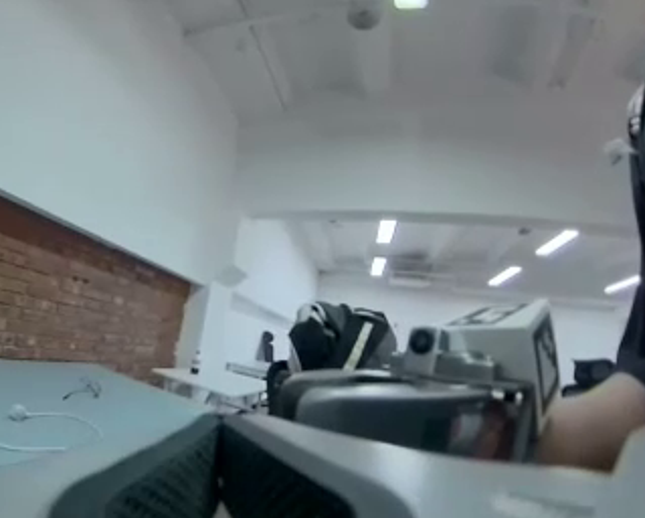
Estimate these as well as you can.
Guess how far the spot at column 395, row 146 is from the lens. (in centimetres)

245

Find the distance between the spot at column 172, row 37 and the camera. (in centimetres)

159

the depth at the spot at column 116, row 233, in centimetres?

124

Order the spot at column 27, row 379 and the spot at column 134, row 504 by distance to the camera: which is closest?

spot at column 134, row 504

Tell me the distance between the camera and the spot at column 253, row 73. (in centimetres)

218

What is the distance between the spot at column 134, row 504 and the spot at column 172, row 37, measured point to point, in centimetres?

234

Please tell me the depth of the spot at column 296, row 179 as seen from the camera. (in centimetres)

245

